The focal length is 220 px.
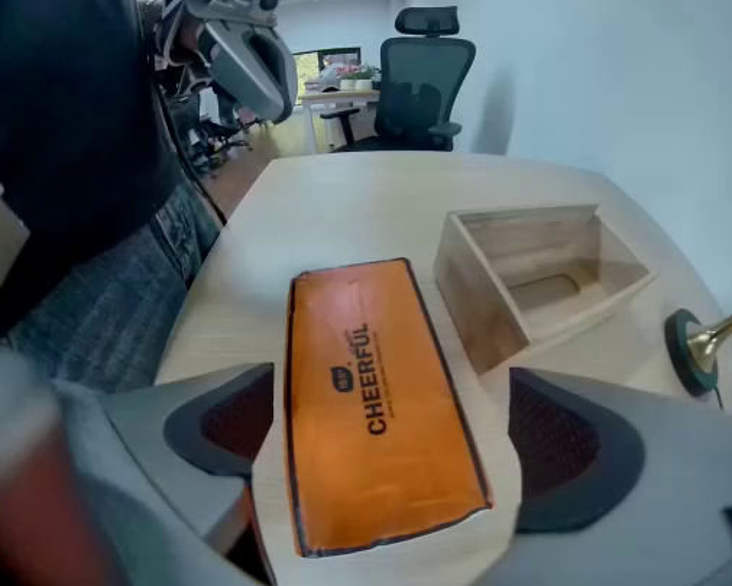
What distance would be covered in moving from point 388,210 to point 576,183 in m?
0.455

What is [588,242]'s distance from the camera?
180mm

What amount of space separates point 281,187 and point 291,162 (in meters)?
0.099

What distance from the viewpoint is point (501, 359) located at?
0.128 metres

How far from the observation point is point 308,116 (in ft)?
3.217

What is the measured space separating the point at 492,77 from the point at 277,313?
4.268 feet

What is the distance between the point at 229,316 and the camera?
211mm

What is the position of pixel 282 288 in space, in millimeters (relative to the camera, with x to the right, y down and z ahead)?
(-87, -3, 226)

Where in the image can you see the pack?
(379,404)

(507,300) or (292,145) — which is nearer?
(507,300)

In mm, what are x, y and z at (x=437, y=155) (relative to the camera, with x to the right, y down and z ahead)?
(142, -279, 374)

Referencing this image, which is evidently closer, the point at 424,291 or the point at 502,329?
the point at 502,329

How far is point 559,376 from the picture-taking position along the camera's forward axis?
53mm

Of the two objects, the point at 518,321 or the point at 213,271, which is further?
the point at 213,271

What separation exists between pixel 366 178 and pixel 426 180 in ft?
0.336

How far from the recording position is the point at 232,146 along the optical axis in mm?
2464

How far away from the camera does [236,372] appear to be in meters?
0.069

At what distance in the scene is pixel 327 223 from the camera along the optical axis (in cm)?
27.9
